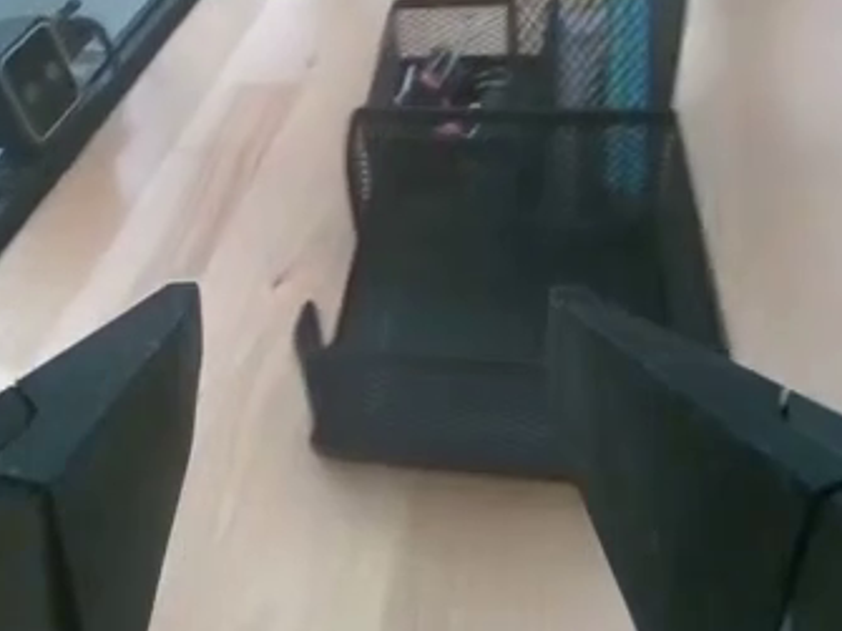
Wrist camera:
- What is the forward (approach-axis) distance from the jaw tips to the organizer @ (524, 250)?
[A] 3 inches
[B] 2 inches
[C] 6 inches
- [C] 6 inches
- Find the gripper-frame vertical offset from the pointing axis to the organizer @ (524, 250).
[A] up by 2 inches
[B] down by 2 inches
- [B] down by 2 inches
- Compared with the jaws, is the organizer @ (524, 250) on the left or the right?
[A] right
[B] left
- [A] right
